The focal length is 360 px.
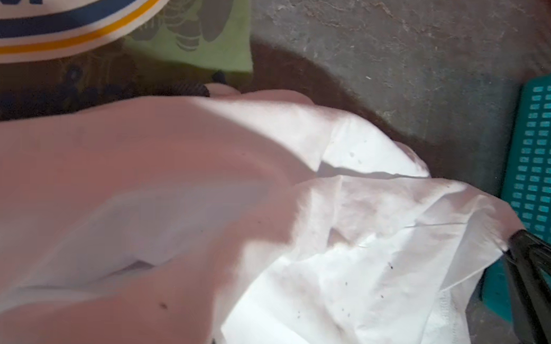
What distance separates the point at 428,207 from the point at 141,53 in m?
0.261

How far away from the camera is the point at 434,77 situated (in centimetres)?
40.2

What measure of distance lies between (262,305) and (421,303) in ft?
0.495

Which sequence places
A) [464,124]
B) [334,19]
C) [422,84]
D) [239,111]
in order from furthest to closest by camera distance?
[464,124] > [422,84] > [334,19] > [239,111]

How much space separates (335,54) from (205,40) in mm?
151

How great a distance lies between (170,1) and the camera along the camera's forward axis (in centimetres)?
14.8

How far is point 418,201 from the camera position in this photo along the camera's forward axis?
0.317 meters

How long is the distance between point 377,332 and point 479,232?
0.133 meters

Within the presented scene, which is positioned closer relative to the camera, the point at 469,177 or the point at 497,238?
the point at 497,238

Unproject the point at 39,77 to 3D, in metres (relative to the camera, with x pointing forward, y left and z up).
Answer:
(0.117, 0.089, 0.034)

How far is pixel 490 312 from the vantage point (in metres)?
0.582

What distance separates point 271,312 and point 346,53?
0.191m

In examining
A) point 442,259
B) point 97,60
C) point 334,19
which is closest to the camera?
point 97,60

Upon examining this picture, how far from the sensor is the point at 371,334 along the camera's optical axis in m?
0.290

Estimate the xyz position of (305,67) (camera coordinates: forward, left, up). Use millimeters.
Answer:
(270, -19, 72)

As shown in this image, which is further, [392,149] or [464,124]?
[464,124]

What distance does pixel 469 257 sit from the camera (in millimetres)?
356

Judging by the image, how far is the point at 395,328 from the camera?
0.303m

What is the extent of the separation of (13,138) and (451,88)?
426mm

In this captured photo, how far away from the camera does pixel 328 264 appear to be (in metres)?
0.259

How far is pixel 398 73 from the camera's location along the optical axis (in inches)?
13.99

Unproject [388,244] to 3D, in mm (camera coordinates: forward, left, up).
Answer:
(297, -78, -49)
